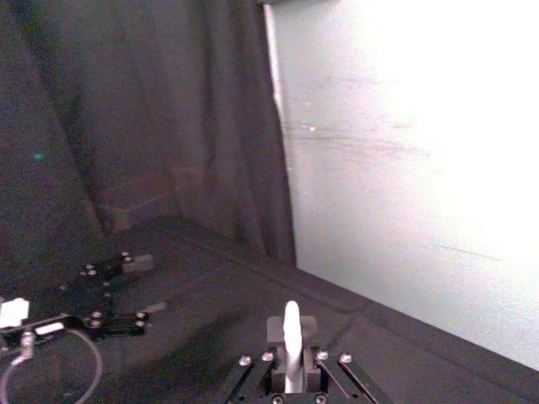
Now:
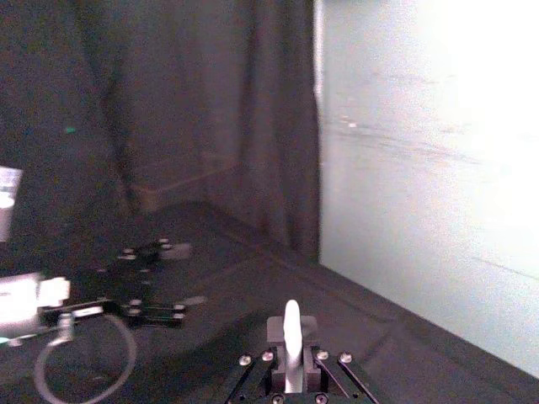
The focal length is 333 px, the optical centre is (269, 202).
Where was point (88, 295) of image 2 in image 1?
[48, 313]
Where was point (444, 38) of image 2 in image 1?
[384, 41]
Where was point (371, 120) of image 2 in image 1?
[329, 123]
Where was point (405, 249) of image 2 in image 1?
[374, 243]
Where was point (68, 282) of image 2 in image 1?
[28, 302]
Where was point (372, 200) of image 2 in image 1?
[339, 199]
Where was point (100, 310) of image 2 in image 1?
[62, 325]
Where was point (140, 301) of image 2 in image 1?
[100, 313]
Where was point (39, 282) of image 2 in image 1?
[1, 304]
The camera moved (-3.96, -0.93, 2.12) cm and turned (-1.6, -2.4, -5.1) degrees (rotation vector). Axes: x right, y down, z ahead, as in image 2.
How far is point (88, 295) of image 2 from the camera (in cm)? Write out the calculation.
Same point in image 1: (48, 313)
Lens distortion: small
With the camera's turn undone = (48, 313) rotated by (1.6, 2.4, 5.1) degrees = (61, 281)
Shift in x = 61 - 88 = -27 px
Pixels from centre = 61 - 269 = -208 px
Depth = (focal length * move right - pixels from centre * move ahead) / shift = (333 * (-3.96) - (-208) * 2.12) / (-27) = (-1318.68 - (-440.96)) / (-27) = -877.72 / (-27) = 32.5 cm
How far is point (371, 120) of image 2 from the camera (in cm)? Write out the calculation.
Same point in image 1: (329, 123)
Lens distortion: small
With the camera's turn undone = (329, 123) rotated by (1.6, 2.4, 5.1) degrees = (351, 119)
Shift in x = 351 - 371 = -20 px
Pixels from centre = 351 - 269 = 82 px
Depth = (focal length * move right - pixels from centre * move ahead) / shift = (333 * (-3.96) - 82 * 2.12) / (-20) = (-1318.68 - 173.84) / (-20) = -1492.52 / (-20) = 74.6 cm
